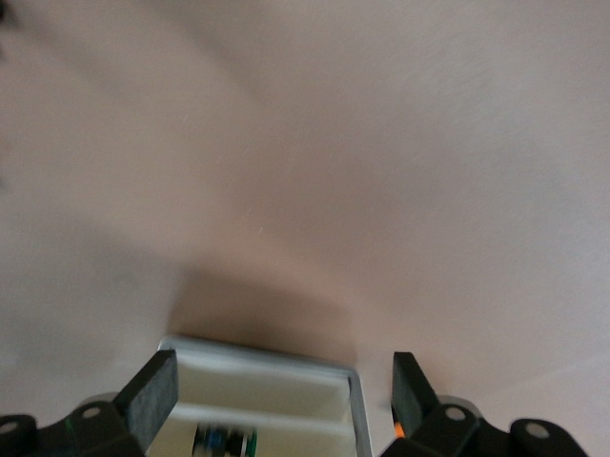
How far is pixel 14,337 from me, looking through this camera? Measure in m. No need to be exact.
approx. 0.48 m
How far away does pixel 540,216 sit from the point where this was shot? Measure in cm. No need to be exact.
approx. 36 cm
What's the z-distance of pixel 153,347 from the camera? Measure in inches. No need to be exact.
approx. 20 in
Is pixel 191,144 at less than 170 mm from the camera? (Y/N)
N
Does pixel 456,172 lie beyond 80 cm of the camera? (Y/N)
N
